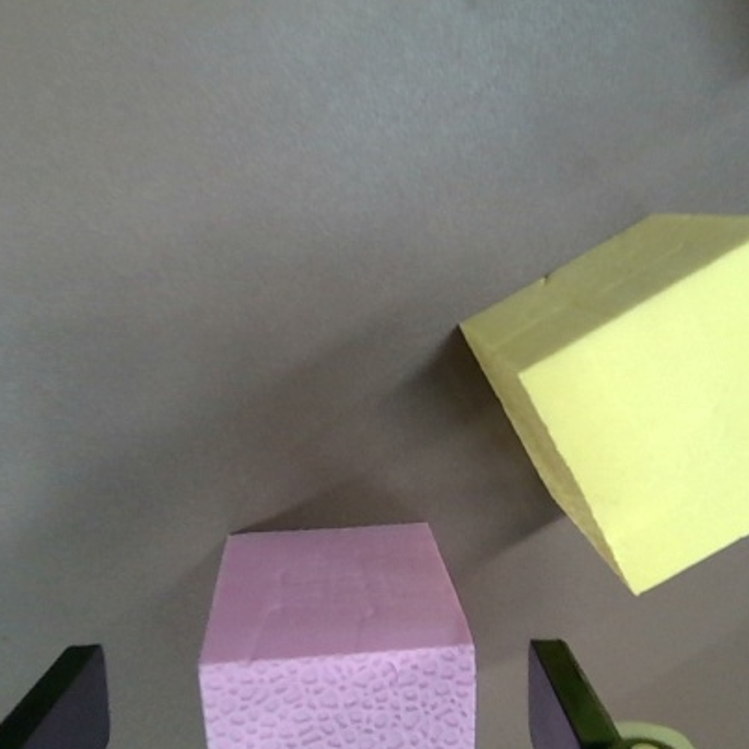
What's the distance from the claw tips to the yellow block seen at x=688, y=392?
9.9 centimeters.
State the distance between the gripper fingertips and the pink block seen at x=342, y=679.
1.2 centimeters.
